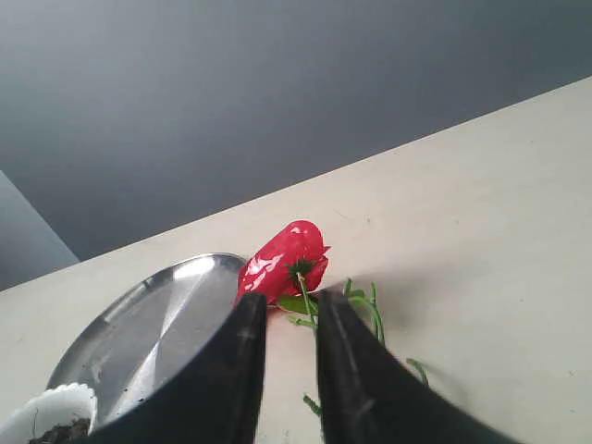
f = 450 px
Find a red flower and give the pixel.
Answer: 282,260
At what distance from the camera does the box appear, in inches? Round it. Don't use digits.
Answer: box not found
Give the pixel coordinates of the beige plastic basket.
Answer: not in the image
